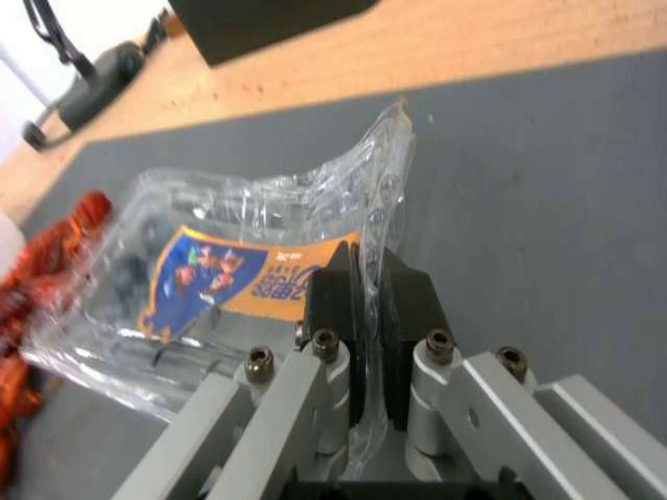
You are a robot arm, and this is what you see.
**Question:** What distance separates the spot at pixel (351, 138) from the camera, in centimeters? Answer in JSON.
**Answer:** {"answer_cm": 22.0}

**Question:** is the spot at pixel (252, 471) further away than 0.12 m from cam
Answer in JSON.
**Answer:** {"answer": false}

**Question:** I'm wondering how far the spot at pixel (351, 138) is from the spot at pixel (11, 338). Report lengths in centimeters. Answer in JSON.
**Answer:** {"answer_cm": 26.4}

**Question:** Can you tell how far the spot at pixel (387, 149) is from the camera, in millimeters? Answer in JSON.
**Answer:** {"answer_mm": 161}

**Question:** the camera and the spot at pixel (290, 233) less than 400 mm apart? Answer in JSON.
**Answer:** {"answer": true}

